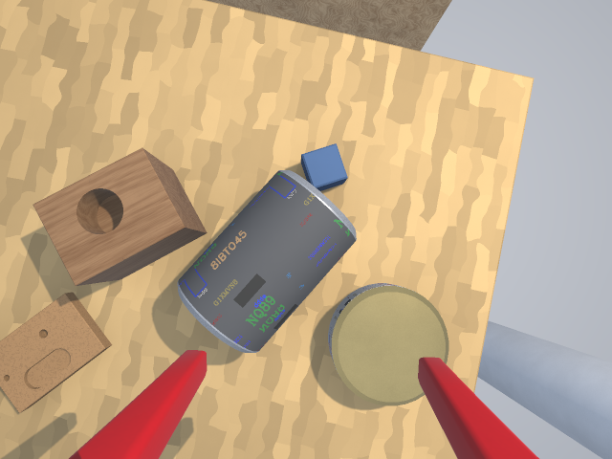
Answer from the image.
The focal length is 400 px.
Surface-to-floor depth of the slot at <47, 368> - 4 mm
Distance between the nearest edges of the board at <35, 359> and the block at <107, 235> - 35 mm
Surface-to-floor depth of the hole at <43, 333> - 6 mm
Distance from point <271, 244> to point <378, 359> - 115 mm
